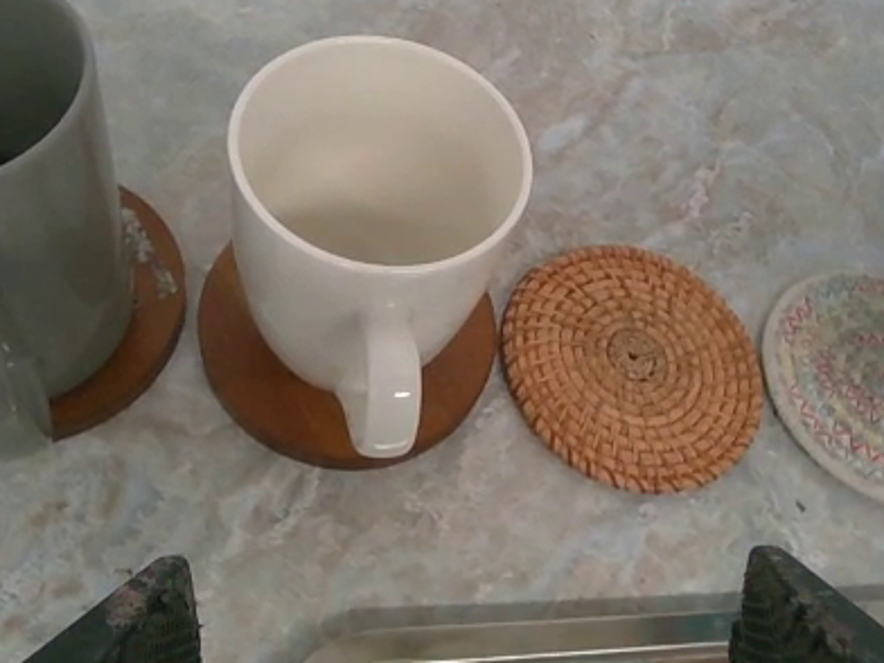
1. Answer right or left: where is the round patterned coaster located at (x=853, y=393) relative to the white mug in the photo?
right
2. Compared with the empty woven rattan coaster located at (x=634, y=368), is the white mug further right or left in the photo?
left
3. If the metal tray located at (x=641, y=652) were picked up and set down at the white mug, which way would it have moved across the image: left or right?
left
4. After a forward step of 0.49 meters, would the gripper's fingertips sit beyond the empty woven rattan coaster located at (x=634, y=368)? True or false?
true
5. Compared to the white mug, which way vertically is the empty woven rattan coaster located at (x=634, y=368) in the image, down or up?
down
